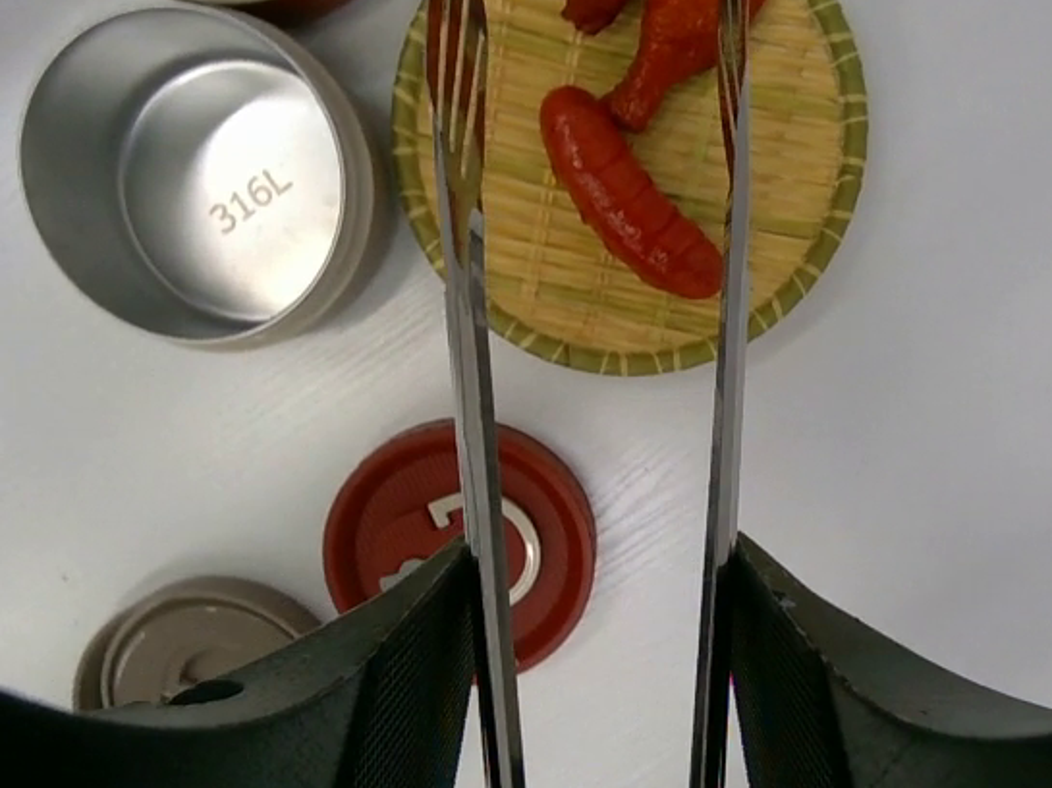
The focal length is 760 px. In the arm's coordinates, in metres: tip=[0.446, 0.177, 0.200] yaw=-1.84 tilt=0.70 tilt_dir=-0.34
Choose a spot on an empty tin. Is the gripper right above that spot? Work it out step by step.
Empty tin: pixel (193, 168)
Going straight down, the gripper lands at: (581, 417)
Offset right in the image ≈ -0.154 m
Offset up in the image ≈ 0.101 m
Image right, in the arm's axes = (cos(yaw), sin(yaw)) = (cos(-1.84), sin(-1.84)) = (-0.266, -0.964)
Image up, in the arm's axes = (-sin(yaw), cos(yaw)) = (0.964, -0.266)
Move = offset right · image right + offset up · image up = -0.154 · (-0.266, -0.964) + 0.101 · (0.964, -0.266) = (0.138, 0.122) m
New position = tip + move = (0.446, 0.177) + (0.138, 0.122) = (0.584, 0.299) m
Length of the move = √(0.138² + 0.122²) = 0.184 m
Lined up (within 0.02 m)? 0.184 ≥ 0.02, so no
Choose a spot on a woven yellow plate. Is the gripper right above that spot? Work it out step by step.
Woven yellow plate: pixel (811, 188)
Going straight down, the gripper lands at: (581, 417)
Offset right in the image ≈ 0.089 m
Offset up in the image ≈ 0.093 m
Image right, in the arm's axes = (cos(yaw), sin(yaw)) = (cos(-1.84), sin(-1.84)) = (-0.266, -0.964)
Image up, in the arm's axes = (-sin(yaw), cos(yaw)) = (0.964, -0.266)
Move = offset right · image right + offset up · image up = 0.089 · (-0.266, -0.964) + 0.093 · (0.964, -0.266) = (0.066, -0.111) m
New position = tip + move = (0.446, 0.177) + (0.066, -0.111) = (0.512, 0.066) m
Length of the move = √(0.066² + (-0.111)²) = 0.129 m
Lined up (within 0.02 m)? 0.129 ≥ 0.02, so no
